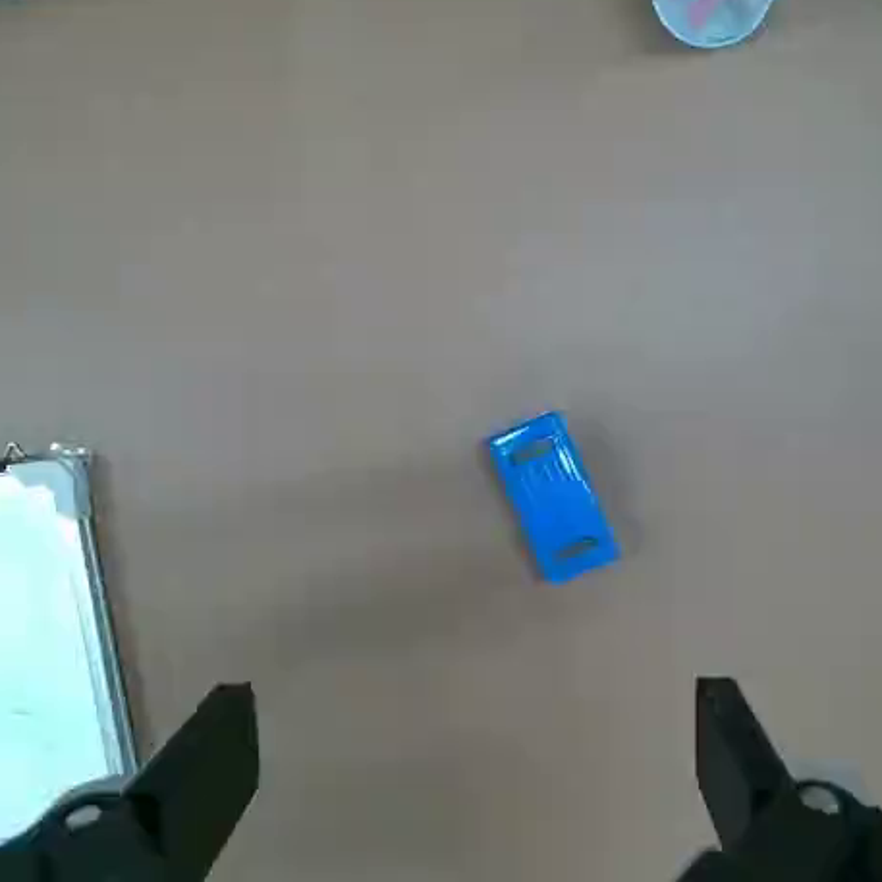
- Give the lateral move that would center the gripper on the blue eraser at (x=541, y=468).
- right: 19 mm
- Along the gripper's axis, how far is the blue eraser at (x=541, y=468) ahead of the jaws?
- approx. 337 mm
